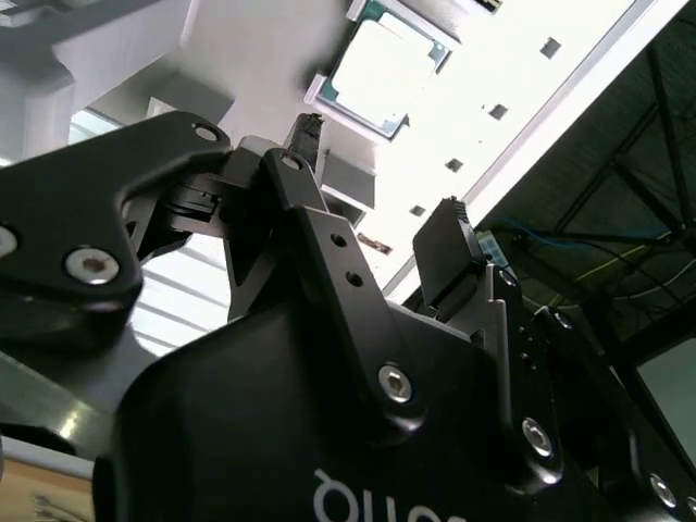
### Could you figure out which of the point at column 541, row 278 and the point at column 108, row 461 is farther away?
point at column 541, row 278

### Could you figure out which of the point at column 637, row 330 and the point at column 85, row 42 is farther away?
point at column 637, row 330

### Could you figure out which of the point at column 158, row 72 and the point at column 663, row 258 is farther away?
point at column 663, row 258

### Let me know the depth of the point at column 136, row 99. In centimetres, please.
24.8

